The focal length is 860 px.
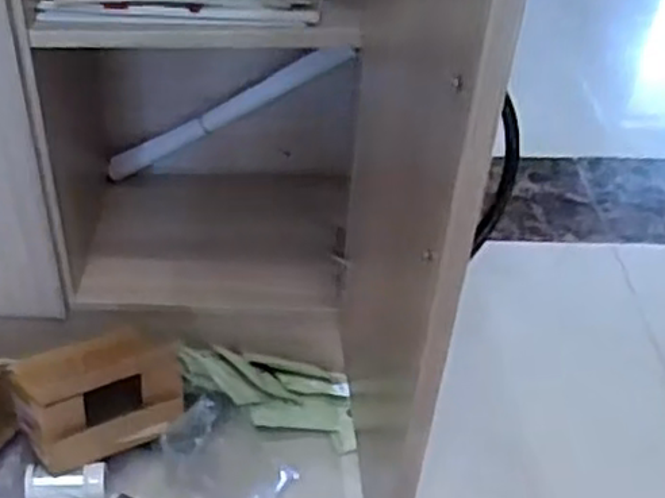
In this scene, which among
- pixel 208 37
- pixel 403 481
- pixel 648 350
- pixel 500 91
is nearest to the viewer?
pixel 500 91

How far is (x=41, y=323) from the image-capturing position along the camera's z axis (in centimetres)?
113.3

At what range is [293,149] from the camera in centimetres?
131.9

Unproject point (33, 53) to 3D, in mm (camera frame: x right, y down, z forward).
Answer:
(-312, -206, 867)

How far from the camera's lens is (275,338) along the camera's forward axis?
3.838ft

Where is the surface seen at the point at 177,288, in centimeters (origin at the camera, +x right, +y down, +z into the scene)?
(-21.8, 5.5, 118.9)

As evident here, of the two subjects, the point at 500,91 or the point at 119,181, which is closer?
the point at 500,91

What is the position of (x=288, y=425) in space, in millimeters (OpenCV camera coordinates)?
(-57, 225, 1087)

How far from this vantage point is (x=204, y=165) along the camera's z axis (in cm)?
135.8

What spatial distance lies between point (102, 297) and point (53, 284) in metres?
0.119

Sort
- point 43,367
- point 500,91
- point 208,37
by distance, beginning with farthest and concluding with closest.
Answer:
point 43,367
point 208,37
point 500,91

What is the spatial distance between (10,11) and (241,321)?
0.526 metres

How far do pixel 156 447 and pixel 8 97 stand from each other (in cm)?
46.1

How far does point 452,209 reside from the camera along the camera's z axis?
1.801 feet

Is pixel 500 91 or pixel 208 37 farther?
pixel 208 37

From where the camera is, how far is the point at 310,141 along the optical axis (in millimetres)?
1304

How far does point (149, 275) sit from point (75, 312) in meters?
0.123

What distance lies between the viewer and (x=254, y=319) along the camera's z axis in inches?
46.40

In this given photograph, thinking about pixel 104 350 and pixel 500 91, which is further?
pixel 104 350

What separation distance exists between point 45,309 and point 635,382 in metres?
0.782

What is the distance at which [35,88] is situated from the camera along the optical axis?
886 mm

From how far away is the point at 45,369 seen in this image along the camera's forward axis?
102.5 centimetres

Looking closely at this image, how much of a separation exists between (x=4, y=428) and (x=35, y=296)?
17.5cm
